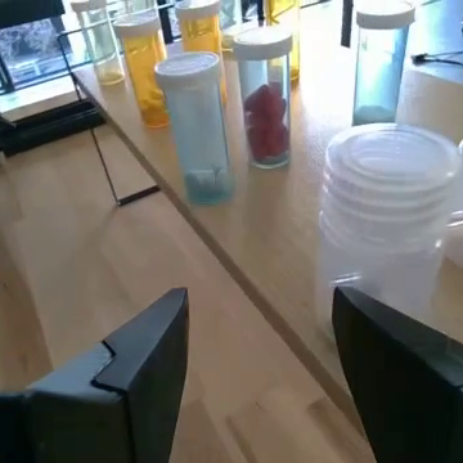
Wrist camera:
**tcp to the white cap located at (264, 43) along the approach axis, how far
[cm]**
About 9.0 cm.

